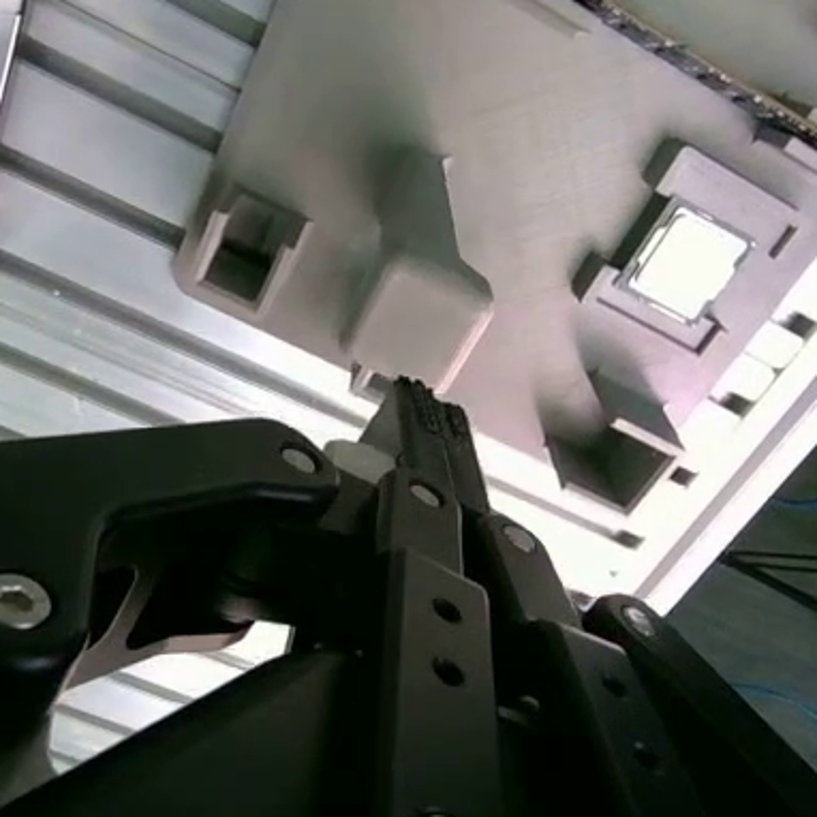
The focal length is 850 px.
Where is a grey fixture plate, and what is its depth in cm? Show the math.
Location: (544, 112)
Edges: (247, 82), (762, 323)
Size in pixels = sqrt((762 - 247)**2 + (323 - 82)**2) = 569 px
Actual size ~ 21.7 cm
Distance from the camera = focal length * actual size / size in pixels = 850 * 21.7 / 569 = 32.4 cm
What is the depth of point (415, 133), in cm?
30.2
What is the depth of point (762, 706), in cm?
162.5
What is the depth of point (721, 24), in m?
0.280
